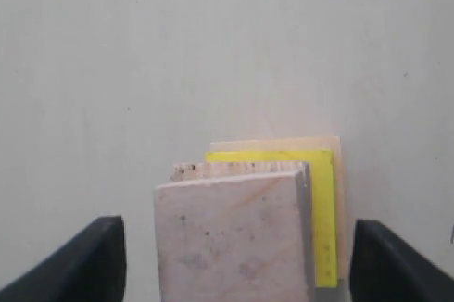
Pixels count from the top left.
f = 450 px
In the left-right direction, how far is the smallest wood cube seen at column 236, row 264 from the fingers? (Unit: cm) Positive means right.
-0.2
